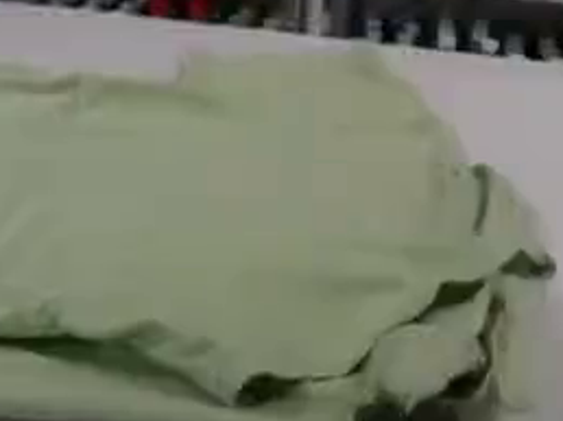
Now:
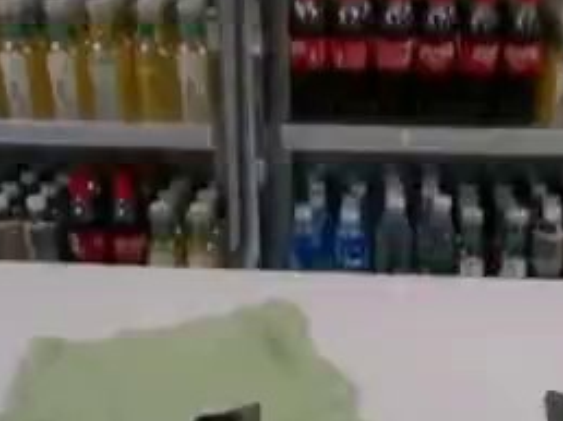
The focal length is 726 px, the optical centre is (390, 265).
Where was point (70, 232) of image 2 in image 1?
hidden
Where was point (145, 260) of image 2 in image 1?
hidden
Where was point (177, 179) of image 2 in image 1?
[245, 8]
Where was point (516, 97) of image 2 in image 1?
out of view
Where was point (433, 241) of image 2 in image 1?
hidden
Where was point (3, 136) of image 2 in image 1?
out of view
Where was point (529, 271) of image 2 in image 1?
out of view
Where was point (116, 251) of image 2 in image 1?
hidden
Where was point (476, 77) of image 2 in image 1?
out of view
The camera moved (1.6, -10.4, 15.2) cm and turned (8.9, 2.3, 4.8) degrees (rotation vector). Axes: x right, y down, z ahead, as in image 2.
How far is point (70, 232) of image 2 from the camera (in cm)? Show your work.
Same point in image 1: hidden, so can't triangulate
Depth by eye ≈ 128.2 cm
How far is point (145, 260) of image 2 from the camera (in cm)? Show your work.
Same point in image 1: hidden, so can't triangulate
Depth by eye ≈ 131.6 cm
